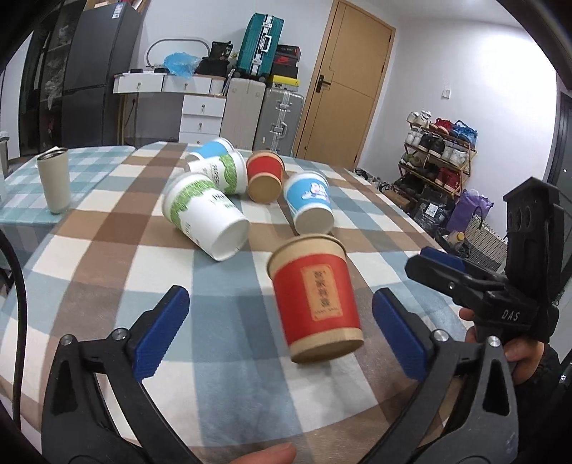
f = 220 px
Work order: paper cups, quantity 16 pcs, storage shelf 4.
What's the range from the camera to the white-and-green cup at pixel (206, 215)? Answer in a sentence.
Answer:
The white-and-green cup at pixel (206, 215) appears at a camera distance of 23.1 cm.
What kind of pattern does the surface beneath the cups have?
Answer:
Stripes and checks
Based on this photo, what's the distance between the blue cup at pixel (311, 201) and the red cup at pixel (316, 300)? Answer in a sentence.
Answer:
As the crow flies, the blue cup at pixel (311, 201) to the red cup at pixel (316, 300) is 19.3 cm.
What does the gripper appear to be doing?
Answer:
It appears to be picking up or setting down a red cup.
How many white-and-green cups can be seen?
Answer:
Two
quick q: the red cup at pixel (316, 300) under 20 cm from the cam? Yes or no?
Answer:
yes
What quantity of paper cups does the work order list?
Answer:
The work order lists 16 pcs of paper cups.
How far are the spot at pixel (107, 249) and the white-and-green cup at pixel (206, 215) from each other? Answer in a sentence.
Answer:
Measured point to point, the spot at pixel (107, 249) and the white-and-green cup at pixel (206, 215) are 14.3 cm apart.
